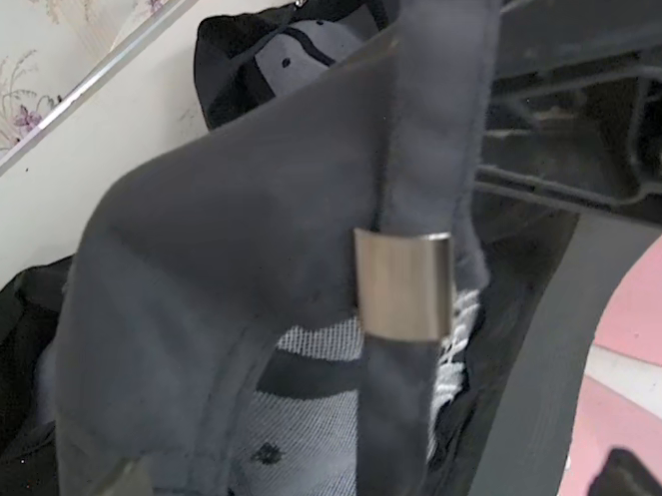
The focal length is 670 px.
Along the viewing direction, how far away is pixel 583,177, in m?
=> 0.133 metres
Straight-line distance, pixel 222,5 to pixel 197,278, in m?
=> 0.610 metres
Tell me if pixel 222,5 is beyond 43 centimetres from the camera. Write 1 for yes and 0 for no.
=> 1
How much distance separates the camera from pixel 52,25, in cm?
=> 63.9 centimetres
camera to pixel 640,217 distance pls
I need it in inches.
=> 5.4 inches
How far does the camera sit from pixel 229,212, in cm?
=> 12.1 centimetres
